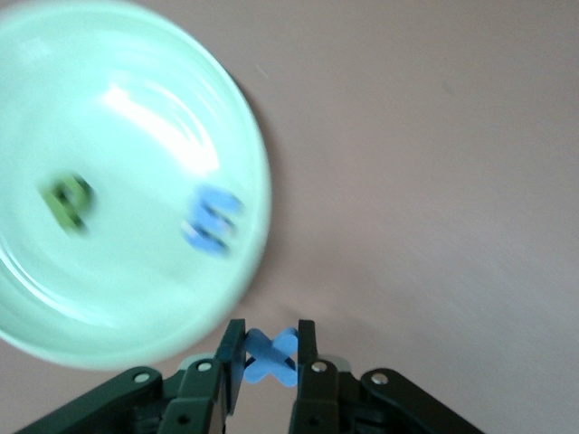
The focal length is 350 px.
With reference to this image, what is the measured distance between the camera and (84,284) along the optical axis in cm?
21.6

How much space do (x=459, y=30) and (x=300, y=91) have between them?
3.86 inches

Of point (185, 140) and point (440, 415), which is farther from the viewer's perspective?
point (185, 140)

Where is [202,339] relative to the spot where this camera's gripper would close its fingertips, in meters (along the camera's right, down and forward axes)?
(-0.047, 0.013, 0.056)

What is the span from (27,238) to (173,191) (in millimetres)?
98

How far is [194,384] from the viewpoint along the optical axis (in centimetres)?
10.7

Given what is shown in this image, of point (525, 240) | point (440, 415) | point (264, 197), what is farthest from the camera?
point (525, 240)

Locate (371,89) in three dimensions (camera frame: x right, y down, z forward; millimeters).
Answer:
(46, -77, 206)

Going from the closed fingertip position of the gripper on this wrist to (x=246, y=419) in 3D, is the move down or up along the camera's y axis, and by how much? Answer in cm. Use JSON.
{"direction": "down", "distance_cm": 6.6}

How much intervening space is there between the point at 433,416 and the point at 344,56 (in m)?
0.186

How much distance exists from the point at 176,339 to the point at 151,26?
0.565ft

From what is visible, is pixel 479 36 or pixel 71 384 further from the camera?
pixel 71 384

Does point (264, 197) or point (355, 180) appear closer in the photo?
point (264, 197)

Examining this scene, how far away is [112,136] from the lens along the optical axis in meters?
0.209

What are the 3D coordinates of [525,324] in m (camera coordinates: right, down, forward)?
(0.142, 0.063, 0.212)

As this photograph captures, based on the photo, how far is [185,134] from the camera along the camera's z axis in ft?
0.674

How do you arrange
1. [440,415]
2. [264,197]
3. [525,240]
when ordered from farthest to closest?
[525,240]
[264,197]
[440,415]

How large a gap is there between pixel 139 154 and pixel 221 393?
0.154m

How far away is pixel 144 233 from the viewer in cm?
21.2

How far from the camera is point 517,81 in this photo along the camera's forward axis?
202 millimetres

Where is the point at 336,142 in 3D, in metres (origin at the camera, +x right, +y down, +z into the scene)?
(0.026, -0.047, 0.208)

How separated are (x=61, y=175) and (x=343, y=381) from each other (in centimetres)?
20.0

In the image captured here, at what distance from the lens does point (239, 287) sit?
0.642ft

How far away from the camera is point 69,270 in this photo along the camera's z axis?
0.708ft

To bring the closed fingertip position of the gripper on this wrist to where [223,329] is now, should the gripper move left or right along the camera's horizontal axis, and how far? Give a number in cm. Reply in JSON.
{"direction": "left", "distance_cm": 3.3}

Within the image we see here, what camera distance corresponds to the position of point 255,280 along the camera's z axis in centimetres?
21.6

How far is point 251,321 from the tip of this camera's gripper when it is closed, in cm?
5.6
